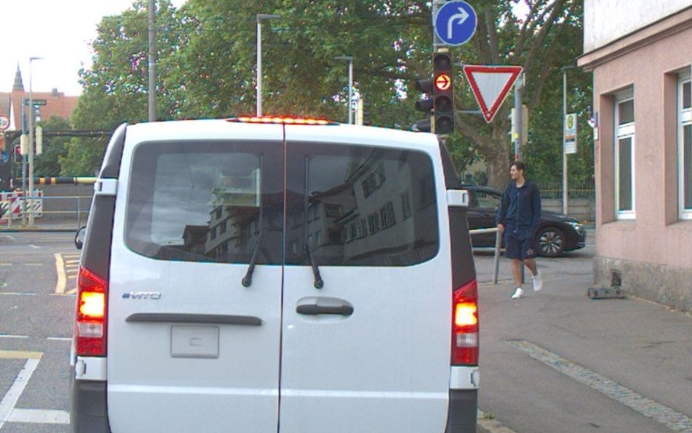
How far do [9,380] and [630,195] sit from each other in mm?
11848

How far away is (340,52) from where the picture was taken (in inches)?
1660

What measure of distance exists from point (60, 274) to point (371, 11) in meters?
24.1

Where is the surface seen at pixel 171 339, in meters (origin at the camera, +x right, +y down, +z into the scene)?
(-0.75, 0.50, 5.42)

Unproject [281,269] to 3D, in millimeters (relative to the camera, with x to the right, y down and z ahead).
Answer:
(-278, 215, 5432)

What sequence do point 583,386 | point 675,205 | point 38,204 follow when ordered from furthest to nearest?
point 38,204, point 675,205, point 583,386

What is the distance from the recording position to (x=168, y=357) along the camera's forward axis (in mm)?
5353

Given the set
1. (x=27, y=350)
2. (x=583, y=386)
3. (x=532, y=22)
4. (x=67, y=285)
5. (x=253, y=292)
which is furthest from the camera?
(x=532, y=22)

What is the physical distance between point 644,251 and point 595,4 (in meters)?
4.07

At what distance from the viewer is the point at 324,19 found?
138ft

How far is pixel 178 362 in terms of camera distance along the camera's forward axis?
5.35m

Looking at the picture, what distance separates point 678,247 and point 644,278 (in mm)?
1366

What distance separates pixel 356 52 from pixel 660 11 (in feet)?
88.3

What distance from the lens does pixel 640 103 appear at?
58.2 feet

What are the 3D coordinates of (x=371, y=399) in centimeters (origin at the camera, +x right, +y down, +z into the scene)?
(11, 76, 554)

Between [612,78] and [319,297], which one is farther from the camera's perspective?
[612,78]

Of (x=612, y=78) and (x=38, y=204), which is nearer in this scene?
(x=612, y=78)

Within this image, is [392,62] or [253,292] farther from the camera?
[392,62]

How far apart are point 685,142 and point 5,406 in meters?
10.5

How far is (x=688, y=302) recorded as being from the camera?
52.7 ft

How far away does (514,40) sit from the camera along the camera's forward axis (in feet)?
175

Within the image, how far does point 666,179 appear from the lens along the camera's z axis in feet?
55.4

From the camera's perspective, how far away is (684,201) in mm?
16757
